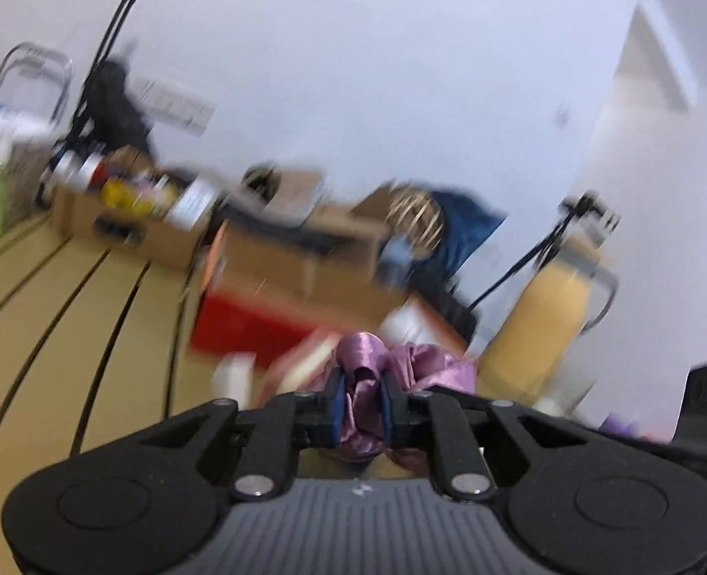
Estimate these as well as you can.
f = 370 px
Q: Between point 113,74 and point 599,219, what's closest to the camera? Tell me briefly.
A: Point 113,74 sits closer.
Q: Depth to point 367,291, please. Tell me briefly.
A: It's 0.59 meters away.
Q: Say whether point 463,49 is located less than 0.5 meters from the camera that shot this.
A: no
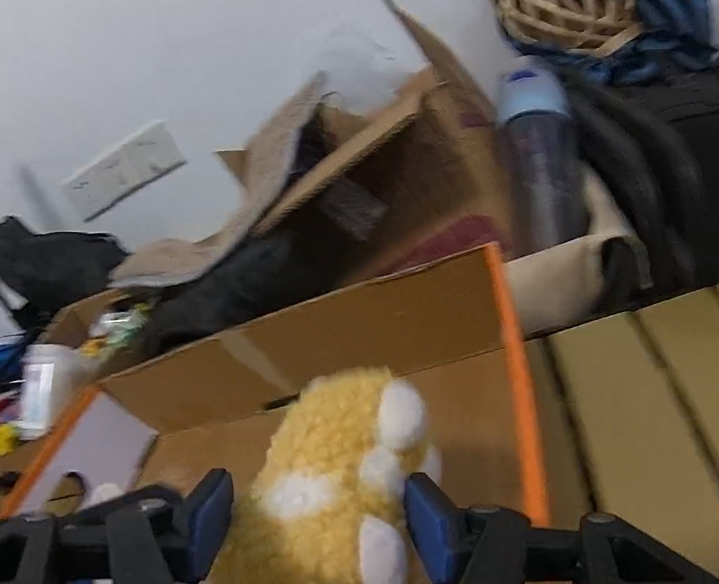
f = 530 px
Q: Between point 523,528 and point 98,367, what's closest to the camera? Tell me briefly.
A: Point 523,528 sits closer.
Q: Depth to point 33,523, please. Tell me briefly.
A: It's 0.07 meters away.
Q: Say whether point 163,191 is located less than 0.5 meters from the camera that shot this.
A: no
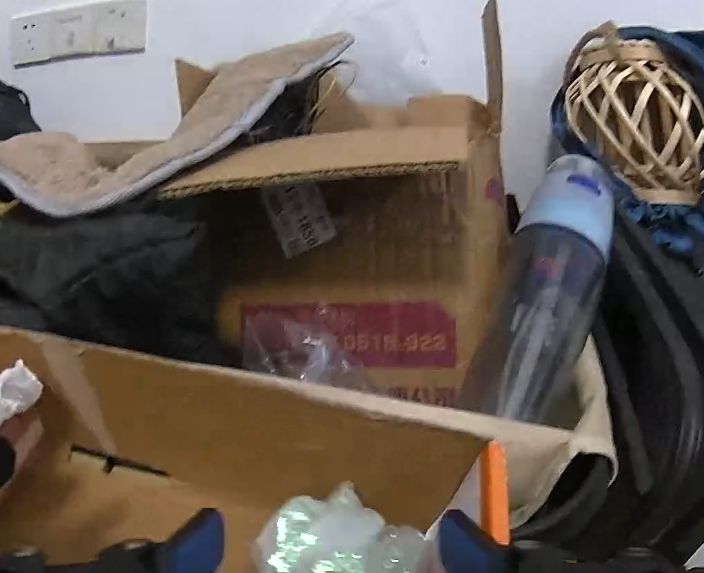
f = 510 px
Q: Between point 23,298 and point 527,56, what's closest to the camera? Tell me briefly.
A: Point 23,298 sits closer.
Q: Depth to point 573,40, please. Tell me briefly.
A: It's 0.58 meters away.
Q: Say whether point 652,517 is located less than 0.3 meters from the camera that shot this.
A: yes
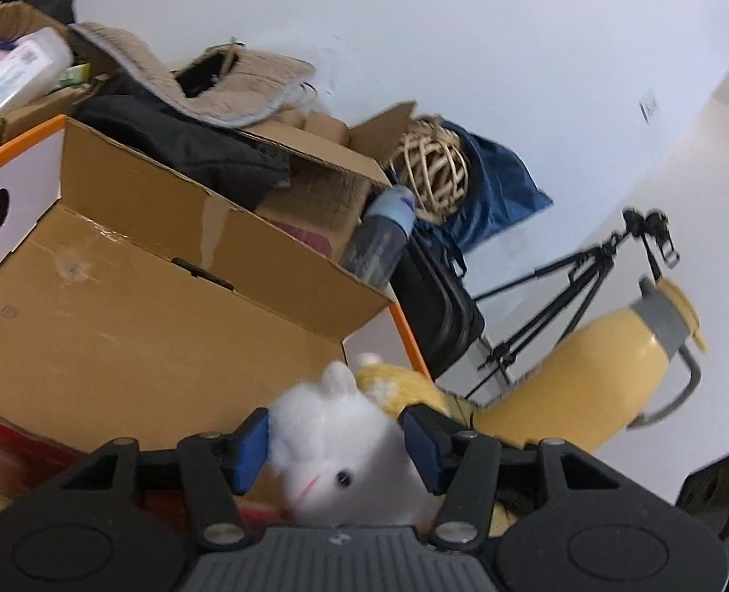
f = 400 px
Q: Between point 227,39 and point 407,281, what's closest to the camera? Tell me briefly.
A: Point 407,281 sits closer.
Q: Depth to point 524,18, please. Tell me briefly.
A: It's 0.72 meters away.
Q: Say whether point 504,85 is located less than 0.48 meters from the camera that shot this.
A: no
